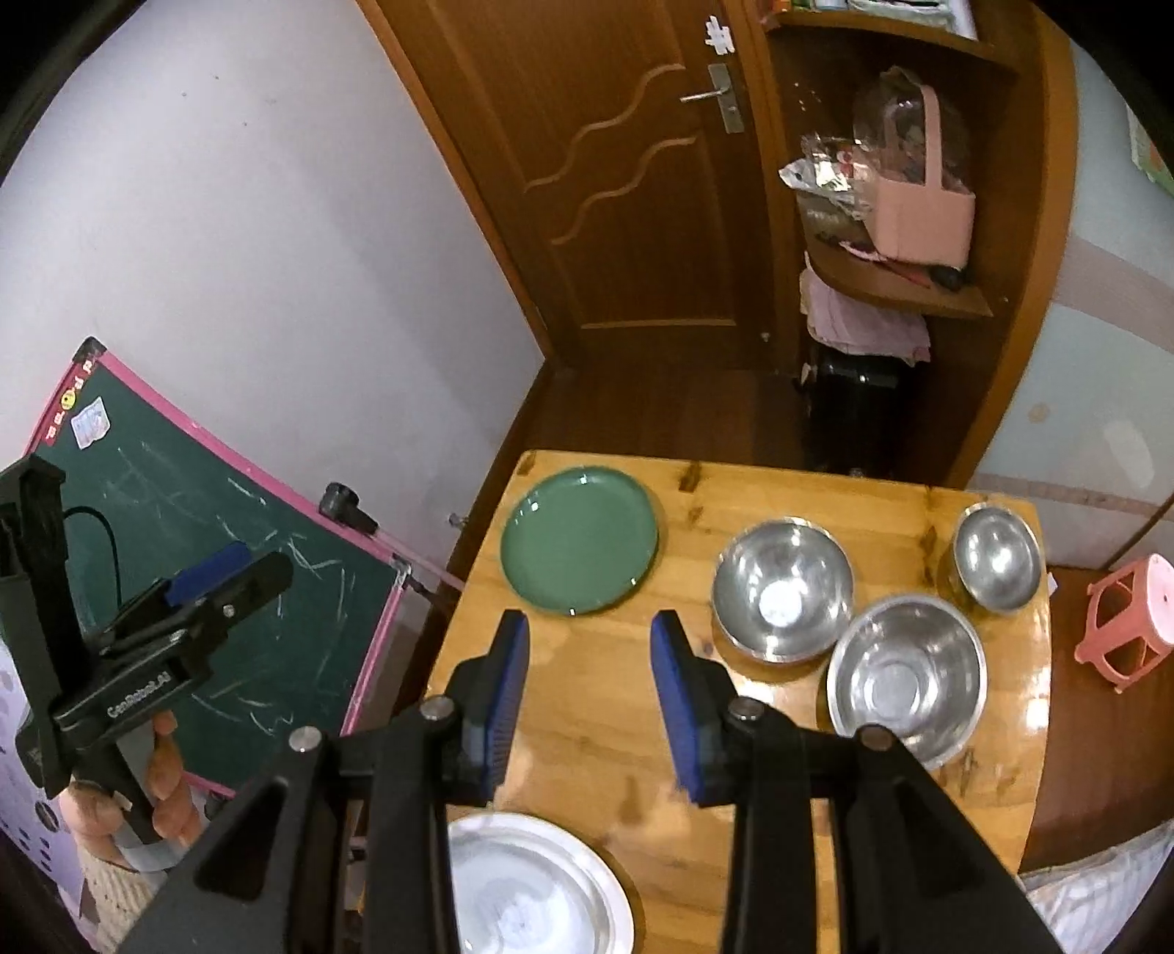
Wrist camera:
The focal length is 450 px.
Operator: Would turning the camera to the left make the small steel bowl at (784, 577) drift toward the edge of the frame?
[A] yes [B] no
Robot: A
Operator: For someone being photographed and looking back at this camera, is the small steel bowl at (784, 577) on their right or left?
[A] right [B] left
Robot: B
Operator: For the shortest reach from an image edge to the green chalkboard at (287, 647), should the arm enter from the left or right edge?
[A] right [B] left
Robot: B
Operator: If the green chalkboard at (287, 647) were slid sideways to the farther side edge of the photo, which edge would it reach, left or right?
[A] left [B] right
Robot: B
